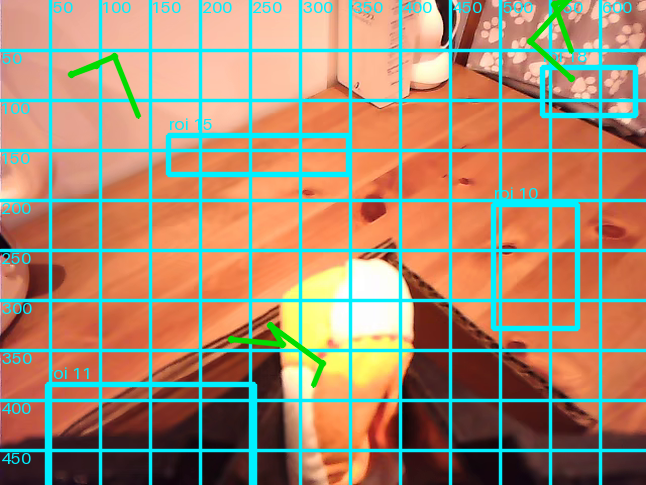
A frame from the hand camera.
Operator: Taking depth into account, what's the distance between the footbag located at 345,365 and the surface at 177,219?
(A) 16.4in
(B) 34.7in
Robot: (A) 16.4in
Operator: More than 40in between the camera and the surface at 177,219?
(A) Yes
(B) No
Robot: (B) No
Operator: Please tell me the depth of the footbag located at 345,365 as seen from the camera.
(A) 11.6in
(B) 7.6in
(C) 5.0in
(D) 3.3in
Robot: (D) 3.3in
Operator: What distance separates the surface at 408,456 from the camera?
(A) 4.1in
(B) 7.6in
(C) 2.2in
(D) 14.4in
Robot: (A) 4.1in
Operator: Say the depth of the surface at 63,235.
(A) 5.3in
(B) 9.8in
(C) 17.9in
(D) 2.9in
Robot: (C) 17.9in
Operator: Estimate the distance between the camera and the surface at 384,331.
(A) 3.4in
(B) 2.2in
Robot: (A) 3.4in
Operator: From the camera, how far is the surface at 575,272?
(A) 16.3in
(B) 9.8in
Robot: (A) 16.3in
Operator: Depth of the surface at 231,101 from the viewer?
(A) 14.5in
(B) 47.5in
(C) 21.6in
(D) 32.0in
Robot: (C) 21.6in
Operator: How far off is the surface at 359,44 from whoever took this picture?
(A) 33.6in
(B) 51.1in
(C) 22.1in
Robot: (C) 22.1in
